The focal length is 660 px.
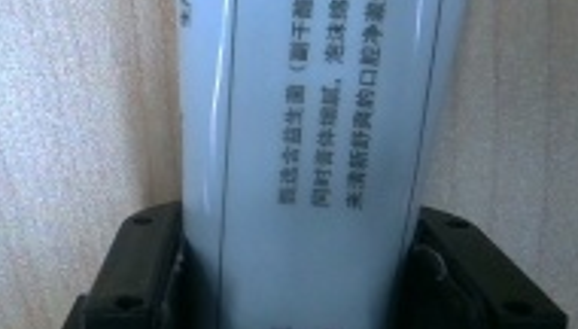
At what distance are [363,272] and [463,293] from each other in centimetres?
1.4

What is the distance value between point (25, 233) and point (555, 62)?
8.6 cm

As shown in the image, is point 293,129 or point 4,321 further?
point 4,321

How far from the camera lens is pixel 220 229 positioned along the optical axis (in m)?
0.077

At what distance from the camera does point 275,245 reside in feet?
0.279

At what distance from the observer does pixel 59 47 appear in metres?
0.096

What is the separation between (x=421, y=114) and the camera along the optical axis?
0.279 ft

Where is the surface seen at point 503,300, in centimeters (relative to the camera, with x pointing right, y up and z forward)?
(2.2, -1.4, 7.1)

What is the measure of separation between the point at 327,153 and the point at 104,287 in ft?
0.105

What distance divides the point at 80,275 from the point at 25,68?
35 mm

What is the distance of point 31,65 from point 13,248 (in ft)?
0.099

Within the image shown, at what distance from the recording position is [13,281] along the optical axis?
10.6cm

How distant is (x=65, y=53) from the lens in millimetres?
97

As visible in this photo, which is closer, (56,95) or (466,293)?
(466,293)

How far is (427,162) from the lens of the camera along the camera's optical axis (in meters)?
0.084

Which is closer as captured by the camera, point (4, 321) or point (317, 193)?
point (317, 193)

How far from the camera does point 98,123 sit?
10.0 centimetres

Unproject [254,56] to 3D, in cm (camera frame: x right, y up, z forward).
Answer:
(-0.4, 1.3, 8.1)

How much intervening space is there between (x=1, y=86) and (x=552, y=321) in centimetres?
8.0

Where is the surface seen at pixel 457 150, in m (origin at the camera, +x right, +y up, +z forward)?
(0.026, 0.002, 0.107)

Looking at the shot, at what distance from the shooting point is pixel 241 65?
0.081 meters
